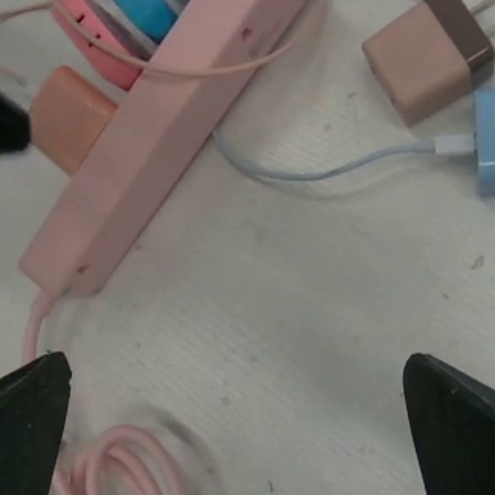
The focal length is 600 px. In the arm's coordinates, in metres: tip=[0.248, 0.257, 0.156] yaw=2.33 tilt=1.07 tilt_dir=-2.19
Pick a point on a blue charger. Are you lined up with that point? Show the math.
Blue charger: at (142, 5)
Going straight down, the gripper lands at: (342, 380)
Offset right in the picture ≈ -0.069 m
Offset up in the picture ≈ 0.162 m
Picture right, in the arm's axes = (cos(yaw), sin(yaw)) = (cos(2.33), sin(2.33)) = (-0.688, 0.725)
Picture up, in the arm's axes = (-sin(yaw), cos(yaw)) = (-0.725, -0.688)
Move = offset right * picture right + offset up * picture up = -0.069 * (-0.688, 0.725) + 0.162 * (-0.725, -0.688) = (-0.070, -0.161) m
Goal = tip + move = (0.248, 0.257) + (-0.070, -0.161) = (0.178, 0.096) m
Length of the move = sqrt((-0.070)^2 + (-0.161)^2) = 0.176 m
Lined up (within 0.02 m)? 0.176 >= 0.02, so no
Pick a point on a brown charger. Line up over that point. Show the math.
Brown charger: at (431, 57)
Going straight down, the gripper lands at: (342, 380)
Offset right in the picture ≈ 0.049 m
Offset up in the picture ≈ 0.136 m
Picture right, in the arm's axes = (cos(yaw), sin(yaw)) = (cos(2.33), sin(2.33)) = (-0.688, 0.725)
Picture up, in the arm's axes = (-sin(yaw), cos(yaw)) = (-0.725, -0.688)
Move = offset right * picture right + offset up * picture up = 0.049 * (-0.688, 0.725) + 0.136 * (-0.725, -0.688) = (-0.132, -0.058) m
Goal = tip + move = (0.248, 0.257) + (-0.132, -0.058) = (0.116, 0.199) m
Length of the move = sqrt((-0.132)^2 + (-0.058)^2) = 0.144 m
Lined up before the move (within 0.02 m)? 0.144 >= 0.02, so no
